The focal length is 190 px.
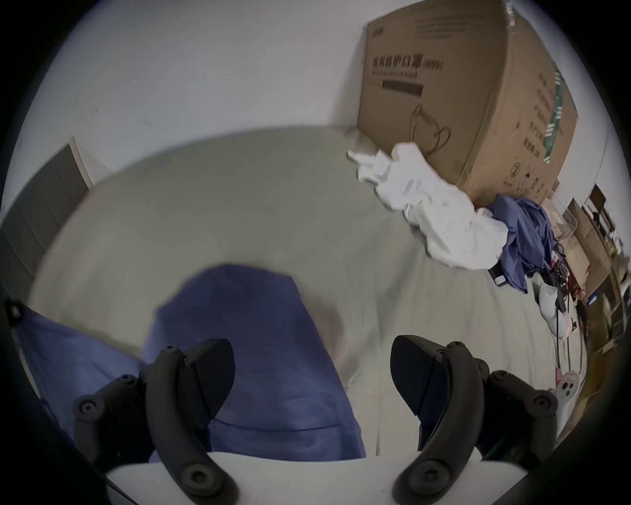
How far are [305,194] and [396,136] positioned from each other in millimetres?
327

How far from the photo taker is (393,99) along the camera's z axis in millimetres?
356

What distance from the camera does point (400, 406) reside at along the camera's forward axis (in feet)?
0.36

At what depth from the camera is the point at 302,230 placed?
233 mm

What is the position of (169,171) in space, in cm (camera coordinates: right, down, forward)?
(-39.3, -21.9, 36.8)

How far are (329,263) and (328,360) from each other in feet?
0.33

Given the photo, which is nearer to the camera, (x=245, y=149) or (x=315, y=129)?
(x=245, y=149)

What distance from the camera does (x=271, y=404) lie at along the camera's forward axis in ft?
0.35

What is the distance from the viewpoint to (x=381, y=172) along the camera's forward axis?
0.32 m

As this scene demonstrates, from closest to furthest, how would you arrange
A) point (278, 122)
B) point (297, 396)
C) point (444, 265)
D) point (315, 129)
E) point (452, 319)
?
point (297, 396) → point (452, 319) → point (444, 265) → point (315, 129) → point (278, 122)

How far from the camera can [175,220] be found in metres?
0.24

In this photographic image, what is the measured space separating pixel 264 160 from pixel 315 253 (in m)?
0.28

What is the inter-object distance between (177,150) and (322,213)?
0.65m

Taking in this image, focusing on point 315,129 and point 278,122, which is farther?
point 278,122

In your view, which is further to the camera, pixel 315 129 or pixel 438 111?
pixel 315 129

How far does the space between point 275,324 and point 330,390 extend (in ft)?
0.23

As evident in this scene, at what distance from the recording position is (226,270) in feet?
0.61

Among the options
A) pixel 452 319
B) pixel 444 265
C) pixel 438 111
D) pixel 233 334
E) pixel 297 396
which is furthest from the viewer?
pixel 438 111

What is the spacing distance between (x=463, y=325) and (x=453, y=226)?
0.13 metres

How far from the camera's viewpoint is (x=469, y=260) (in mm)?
196

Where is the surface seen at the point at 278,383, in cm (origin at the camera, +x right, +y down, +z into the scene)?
(-2.9, 10.0, 11.9)

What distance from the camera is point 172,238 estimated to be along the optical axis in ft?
0.71

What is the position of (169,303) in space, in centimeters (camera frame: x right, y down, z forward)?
(-15.3, 5.3, 15.2)
